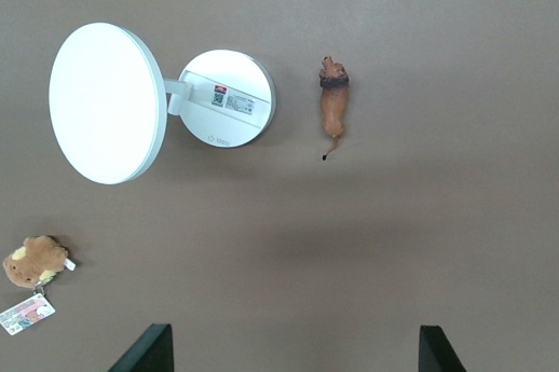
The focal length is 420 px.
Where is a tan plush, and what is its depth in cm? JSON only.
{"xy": [31, 266], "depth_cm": 57.0}
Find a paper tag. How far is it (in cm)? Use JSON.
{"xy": [33, 310], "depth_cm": 61.5}
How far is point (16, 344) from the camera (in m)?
0.636
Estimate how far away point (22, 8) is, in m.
0.520
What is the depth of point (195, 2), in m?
0.509
